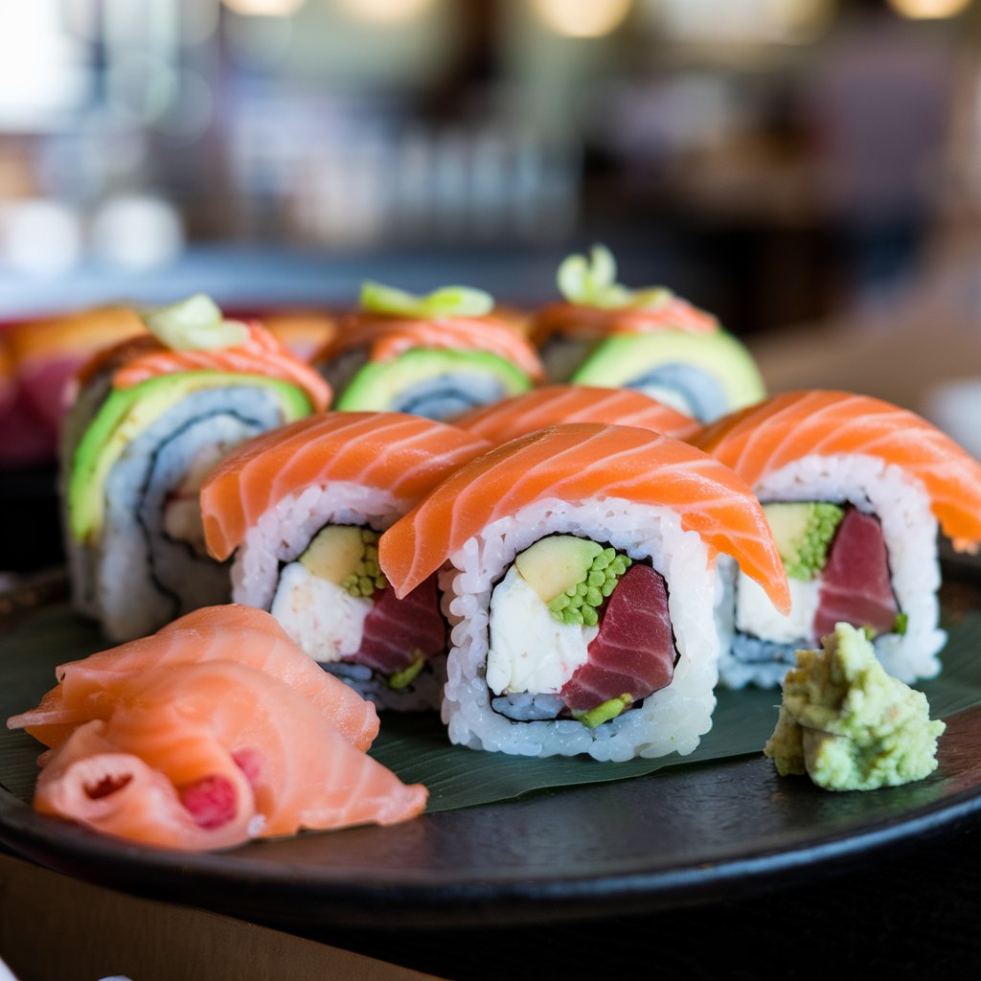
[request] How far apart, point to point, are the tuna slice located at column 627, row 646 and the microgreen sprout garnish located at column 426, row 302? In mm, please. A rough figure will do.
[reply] 119
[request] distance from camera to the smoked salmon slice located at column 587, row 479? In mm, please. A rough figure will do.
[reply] 314
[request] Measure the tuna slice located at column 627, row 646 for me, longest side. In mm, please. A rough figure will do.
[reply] 24
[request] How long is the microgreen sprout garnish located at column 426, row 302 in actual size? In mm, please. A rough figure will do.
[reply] 26
